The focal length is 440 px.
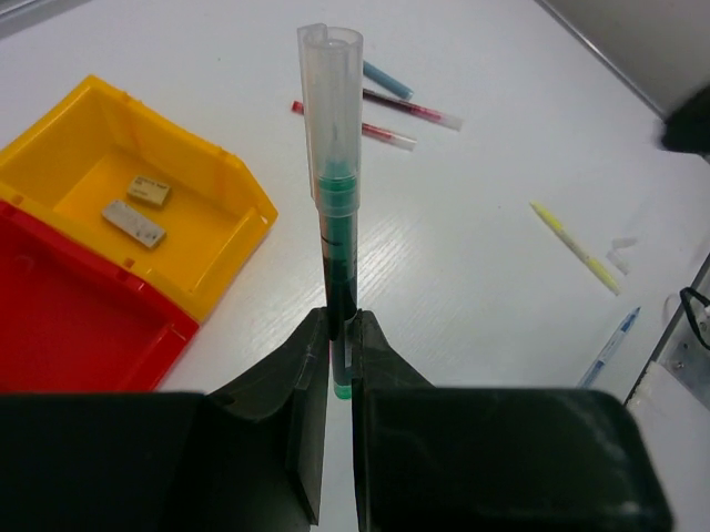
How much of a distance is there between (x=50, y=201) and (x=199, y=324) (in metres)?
0.168

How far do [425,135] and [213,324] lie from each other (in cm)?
30.8

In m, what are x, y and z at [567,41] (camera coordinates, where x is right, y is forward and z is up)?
(0.296, 0.605, 0.325)

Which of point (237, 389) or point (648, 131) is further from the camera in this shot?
point (648, 131)

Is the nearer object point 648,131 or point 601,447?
point 601,447

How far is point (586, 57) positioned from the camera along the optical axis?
0.605 metres

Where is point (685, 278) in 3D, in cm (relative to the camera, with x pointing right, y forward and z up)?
(39.8, 52.1, -0.8)

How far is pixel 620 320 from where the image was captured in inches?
18.92

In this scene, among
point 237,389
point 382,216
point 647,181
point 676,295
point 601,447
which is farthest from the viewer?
point 647,181

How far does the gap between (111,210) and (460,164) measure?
35.9 centimetres

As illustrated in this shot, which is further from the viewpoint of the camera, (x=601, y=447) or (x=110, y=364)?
(x=110, y=364)

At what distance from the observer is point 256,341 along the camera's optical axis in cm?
38.3

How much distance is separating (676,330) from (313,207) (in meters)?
0.436

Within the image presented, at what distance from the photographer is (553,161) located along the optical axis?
1.734 ft

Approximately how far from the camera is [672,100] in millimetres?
665

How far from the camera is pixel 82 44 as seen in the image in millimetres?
427

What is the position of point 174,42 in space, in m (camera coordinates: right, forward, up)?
(-0.194, 0.453, 0.242)

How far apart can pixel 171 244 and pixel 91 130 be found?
0.374 ft

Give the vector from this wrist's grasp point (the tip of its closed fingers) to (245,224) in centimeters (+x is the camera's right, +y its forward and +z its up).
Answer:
(-8.9, 21.8, 5.7)

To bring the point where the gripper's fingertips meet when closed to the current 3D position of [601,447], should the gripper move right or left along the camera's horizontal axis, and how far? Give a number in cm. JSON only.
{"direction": "right", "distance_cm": 2.4}

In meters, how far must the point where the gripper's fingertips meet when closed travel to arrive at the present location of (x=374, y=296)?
0.273

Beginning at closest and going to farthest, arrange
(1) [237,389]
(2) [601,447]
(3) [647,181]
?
(2) [601,447], (1) [237,389], (3) [647,181]

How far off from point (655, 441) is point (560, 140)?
0.360 metres

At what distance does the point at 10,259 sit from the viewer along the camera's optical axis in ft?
1.141

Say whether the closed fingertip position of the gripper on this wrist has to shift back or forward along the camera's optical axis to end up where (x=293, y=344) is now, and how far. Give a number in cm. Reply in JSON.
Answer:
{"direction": "back", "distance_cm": 3.9}

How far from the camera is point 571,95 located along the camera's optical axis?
57.2cm

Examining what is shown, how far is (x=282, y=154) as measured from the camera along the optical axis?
0.444 m
